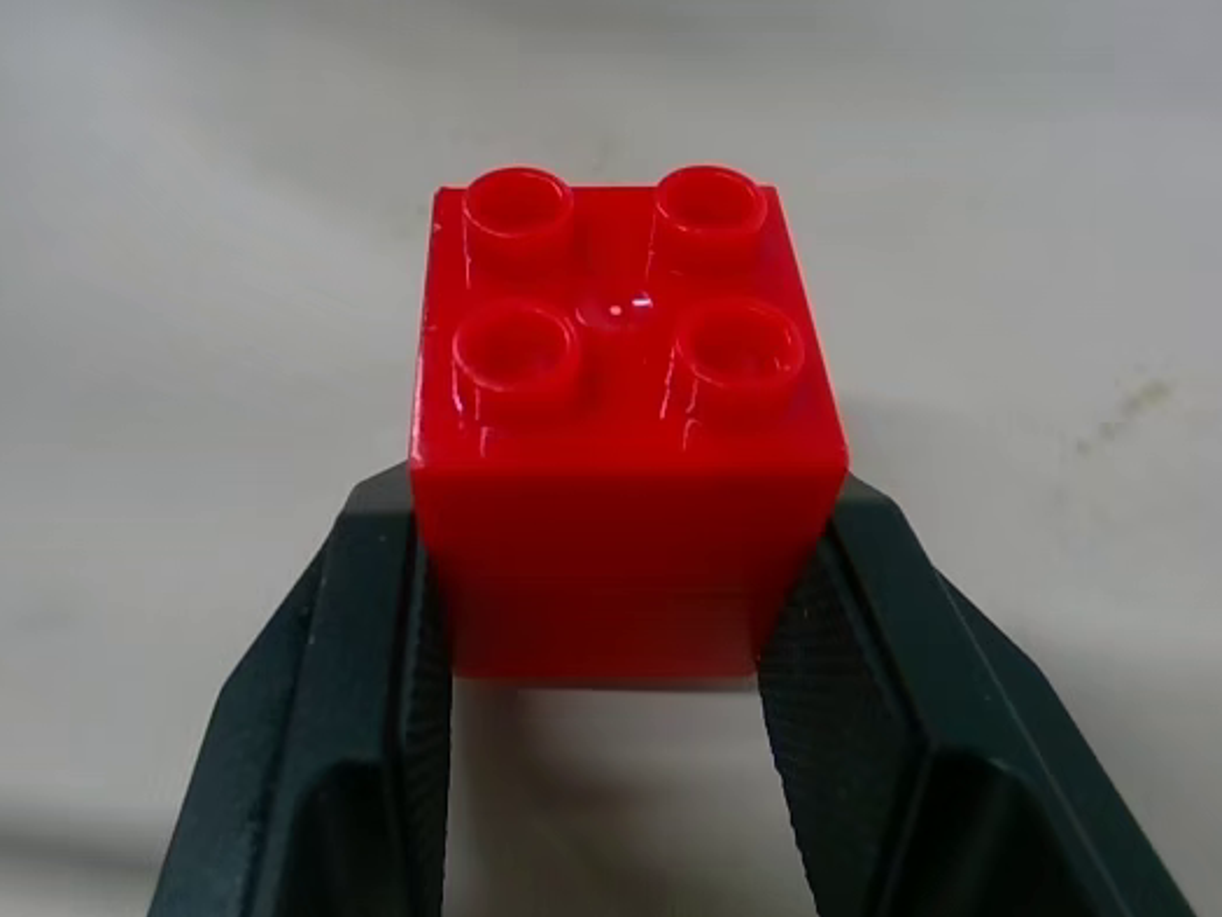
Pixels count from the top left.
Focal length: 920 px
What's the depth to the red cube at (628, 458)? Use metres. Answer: 0.066
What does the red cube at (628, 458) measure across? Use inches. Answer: 1.2
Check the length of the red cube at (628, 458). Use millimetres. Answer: 46
